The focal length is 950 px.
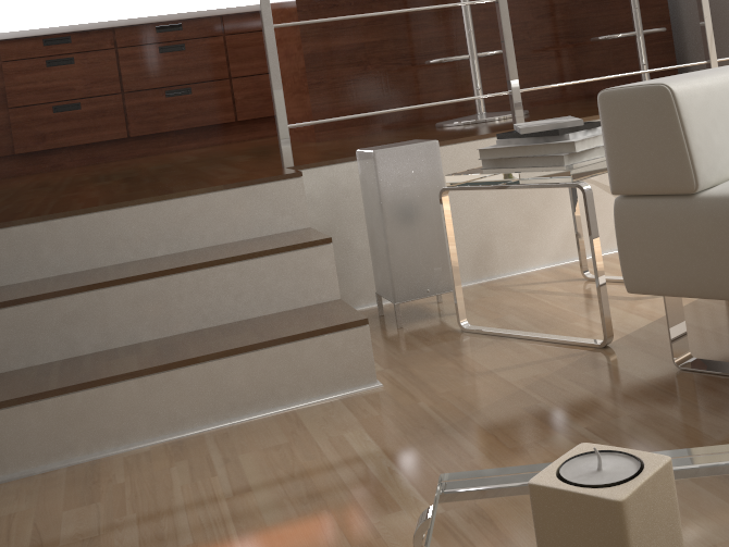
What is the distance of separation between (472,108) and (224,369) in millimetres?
2509

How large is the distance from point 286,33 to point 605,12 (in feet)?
5.00

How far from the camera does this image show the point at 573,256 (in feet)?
10.1

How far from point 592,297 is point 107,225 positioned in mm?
1277

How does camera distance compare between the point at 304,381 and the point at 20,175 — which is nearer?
the point at 304,381

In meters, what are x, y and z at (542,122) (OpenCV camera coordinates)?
(0.44, -0.37, 2.33)

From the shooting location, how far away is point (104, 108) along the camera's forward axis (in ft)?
17.9

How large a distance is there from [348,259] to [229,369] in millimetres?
879

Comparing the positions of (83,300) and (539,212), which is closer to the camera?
(83,300)

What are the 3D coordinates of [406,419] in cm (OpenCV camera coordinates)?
(8, 27, 193)

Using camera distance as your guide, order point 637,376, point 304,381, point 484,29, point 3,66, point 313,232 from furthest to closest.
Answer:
1. point 3,66
2. point 484,29
3. point 313,232
4. point 304,381
5. point 637,376

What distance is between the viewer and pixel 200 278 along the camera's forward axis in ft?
7.47

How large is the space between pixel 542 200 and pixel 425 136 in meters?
0.52

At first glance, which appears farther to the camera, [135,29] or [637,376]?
[135,29]

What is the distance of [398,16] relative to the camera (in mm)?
4112

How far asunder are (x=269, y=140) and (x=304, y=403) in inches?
126

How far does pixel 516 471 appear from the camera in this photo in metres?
0.98

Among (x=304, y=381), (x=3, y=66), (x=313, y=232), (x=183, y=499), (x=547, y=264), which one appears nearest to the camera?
(x=183, y=499)

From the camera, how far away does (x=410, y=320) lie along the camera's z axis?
2.68m

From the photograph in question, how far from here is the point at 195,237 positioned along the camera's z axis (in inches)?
98.7

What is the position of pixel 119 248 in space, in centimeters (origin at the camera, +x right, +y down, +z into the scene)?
(-61, -7, 246)

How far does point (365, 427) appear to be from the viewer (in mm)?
1923

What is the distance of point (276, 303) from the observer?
7.64ft
